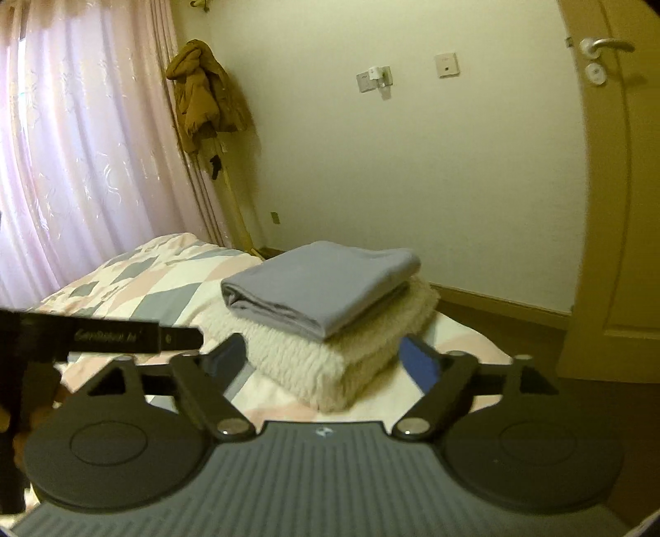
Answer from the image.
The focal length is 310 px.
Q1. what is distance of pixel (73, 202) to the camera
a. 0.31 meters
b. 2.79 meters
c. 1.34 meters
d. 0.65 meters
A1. c

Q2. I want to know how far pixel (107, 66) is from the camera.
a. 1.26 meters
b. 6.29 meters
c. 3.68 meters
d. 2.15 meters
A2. a

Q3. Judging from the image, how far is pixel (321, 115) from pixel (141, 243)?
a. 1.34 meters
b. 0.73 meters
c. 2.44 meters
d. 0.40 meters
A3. a

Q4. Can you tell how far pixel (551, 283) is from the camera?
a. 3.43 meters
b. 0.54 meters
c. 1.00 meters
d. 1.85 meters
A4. c

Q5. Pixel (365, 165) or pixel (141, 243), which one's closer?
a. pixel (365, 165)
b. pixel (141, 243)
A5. a

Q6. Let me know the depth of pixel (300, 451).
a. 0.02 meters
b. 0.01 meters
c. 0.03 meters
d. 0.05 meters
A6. d

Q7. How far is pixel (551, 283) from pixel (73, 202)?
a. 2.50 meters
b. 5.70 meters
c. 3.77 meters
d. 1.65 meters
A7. a

